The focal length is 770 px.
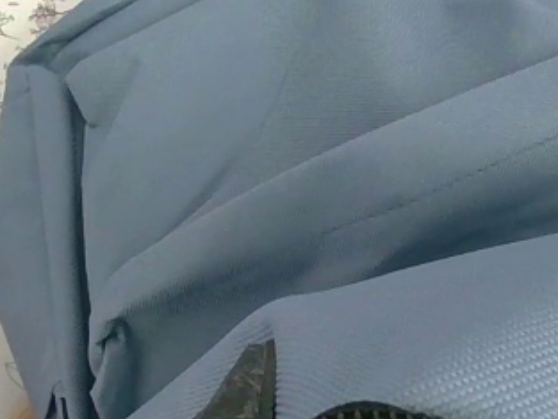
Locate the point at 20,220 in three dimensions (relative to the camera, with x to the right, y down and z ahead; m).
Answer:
(-0.116, 0.005, 0.347)

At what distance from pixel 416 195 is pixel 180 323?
0.104m

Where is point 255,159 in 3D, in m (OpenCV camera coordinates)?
(-0.010, -0.021, 0.337)

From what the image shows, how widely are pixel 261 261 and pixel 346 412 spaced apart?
0.598 feet

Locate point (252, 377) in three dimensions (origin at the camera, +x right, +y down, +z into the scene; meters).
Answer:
(-0.004, 0.027, 0.120)

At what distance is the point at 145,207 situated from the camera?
13.26 inches

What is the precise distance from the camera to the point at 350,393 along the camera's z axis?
0.368ft

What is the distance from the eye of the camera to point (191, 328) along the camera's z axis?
29.6 cm

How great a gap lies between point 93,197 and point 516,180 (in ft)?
0.601

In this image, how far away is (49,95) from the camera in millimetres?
361

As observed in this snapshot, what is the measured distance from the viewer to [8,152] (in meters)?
0.360

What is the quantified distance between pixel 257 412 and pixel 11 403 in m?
0.318

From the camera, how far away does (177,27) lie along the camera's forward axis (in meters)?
0.367

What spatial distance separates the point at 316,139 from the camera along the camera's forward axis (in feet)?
1.082

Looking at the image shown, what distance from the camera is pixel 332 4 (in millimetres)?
356

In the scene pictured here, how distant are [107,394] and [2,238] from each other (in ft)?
0.329

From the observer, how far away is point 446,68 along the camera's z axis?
328mm
